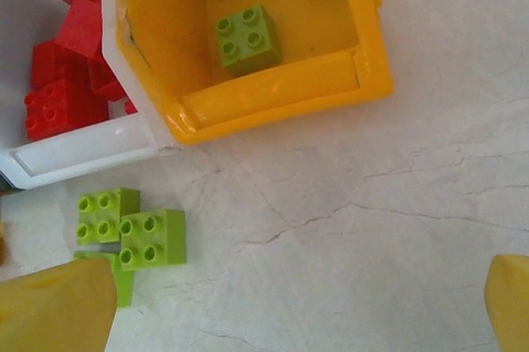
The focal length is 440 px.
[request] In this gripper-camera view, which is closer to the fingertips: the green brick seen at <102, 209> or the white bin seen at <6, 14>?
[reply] green brick
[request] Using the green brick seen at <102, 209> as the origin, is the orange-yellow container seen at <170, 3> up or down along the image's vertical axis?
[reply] up
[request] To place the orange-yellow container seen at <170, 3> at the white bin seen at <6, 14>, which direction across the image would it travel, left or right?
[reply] left
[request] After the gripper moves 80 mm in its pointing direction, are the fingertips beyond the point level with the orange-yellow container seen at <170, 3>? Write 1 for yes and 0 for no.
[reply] 0
